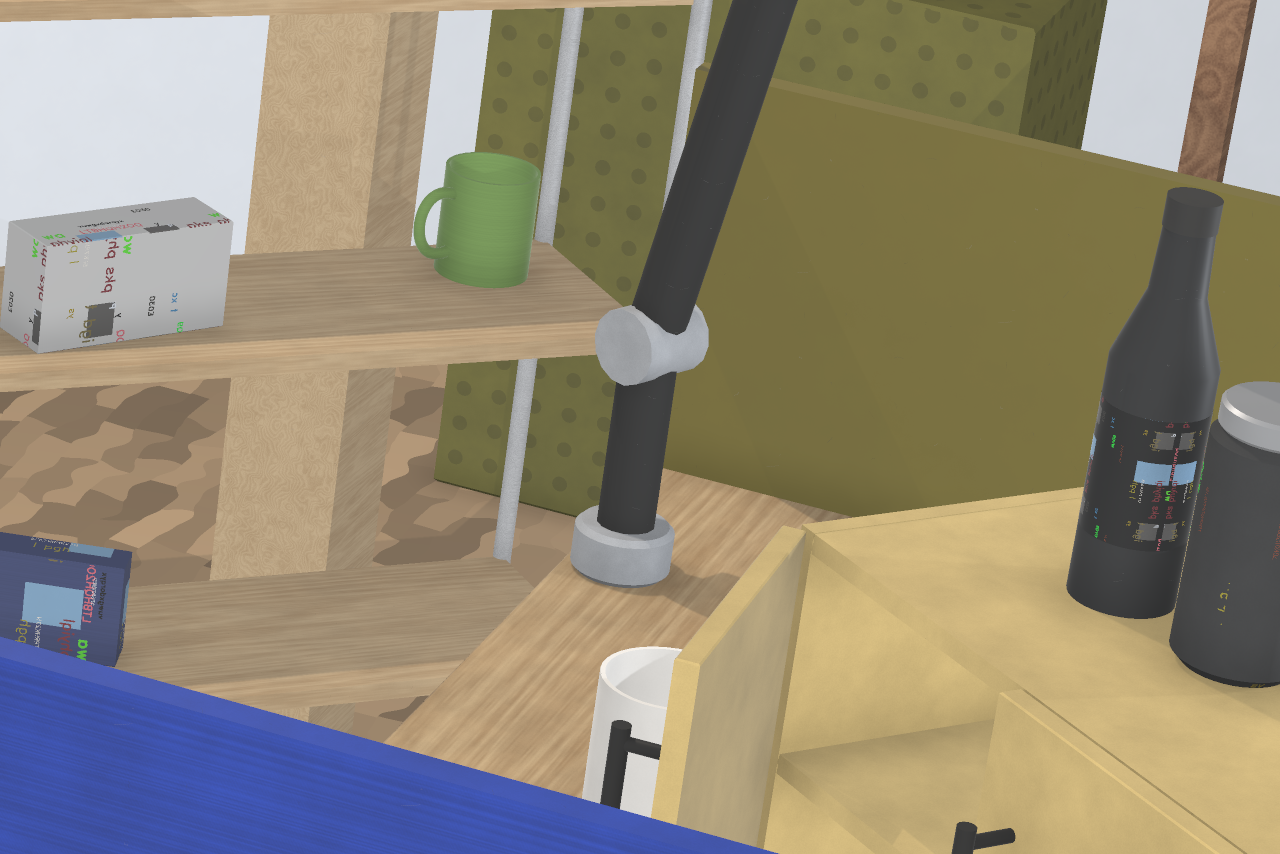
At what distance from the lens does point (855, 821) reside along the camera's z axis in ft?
8.406

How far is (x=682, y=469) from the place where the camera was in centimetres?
335.5

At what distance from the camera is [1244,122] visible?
6.213 meters

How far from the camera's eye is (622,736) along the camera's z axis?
2449 mm

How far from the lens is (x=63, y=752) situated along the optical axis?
2.277 meters

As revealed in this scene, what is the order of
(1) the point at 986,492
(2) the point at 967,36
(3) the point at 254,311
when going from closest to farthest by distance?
(1) the point at 986,492 → (3) the point at 254,311 → (2) the point at 967,36

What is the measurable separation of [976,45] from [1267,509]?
2.472 m

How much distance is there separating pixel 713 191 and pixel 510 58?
200.2cm

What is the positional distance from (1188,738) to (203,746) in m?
0.509

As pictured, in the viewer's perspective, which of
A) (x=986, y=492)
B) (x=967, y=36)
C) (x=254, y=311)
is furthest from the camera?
(x=967, y=36)

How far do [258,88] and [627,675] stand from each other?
2799 millimetres

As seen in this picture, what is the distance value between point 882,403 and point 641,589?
0.245 meters

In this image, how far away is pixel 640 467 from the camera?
313.8cm

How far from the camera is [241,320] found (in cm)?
387.4

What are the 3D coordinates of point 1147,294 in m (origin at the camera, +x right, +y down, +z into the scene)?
(0.268, -0.070, 2.476)

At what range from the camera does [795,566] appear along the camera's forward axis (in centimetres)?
256.5

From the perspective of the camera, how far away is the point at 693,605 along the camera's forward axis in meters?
3.149

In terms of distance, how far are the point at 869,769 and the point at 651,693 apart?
246mm

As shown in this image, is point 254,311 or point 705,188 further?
point 254,311

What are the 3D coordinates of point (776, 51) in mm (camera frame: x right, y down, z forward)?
(87, -240, 3000)

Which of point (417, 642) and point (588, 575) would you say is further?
point (417, 642)

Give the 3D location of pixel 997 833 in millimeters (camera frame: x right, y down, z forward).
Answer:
(184, 209, 2408)
